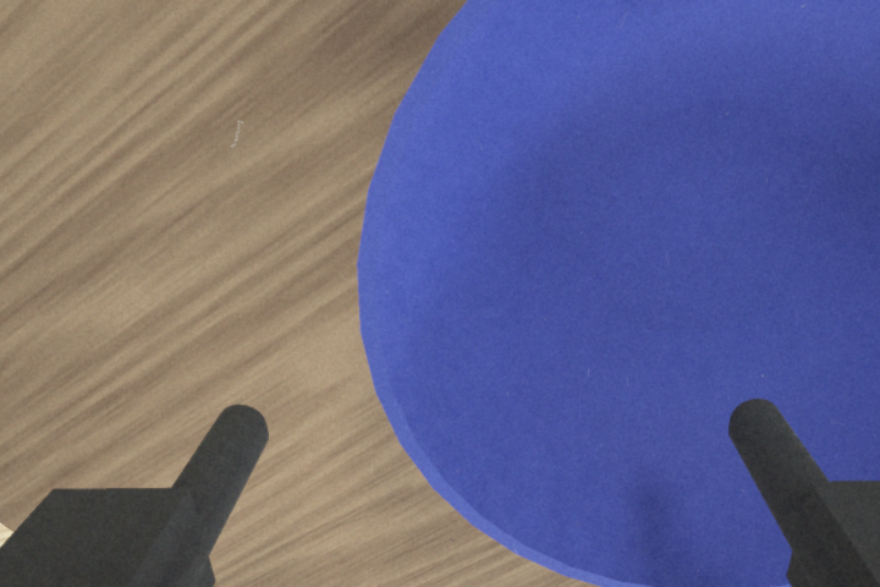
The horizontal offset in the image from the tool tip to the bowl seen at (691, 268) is 46 millimeters to the right.
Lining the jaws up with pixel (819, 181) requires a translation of 72 millimeters to the right and 31 millimeters up.
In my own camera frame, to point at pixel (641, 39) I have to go up.
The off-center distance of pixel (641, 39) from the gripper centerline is 27 millimeters to the right.
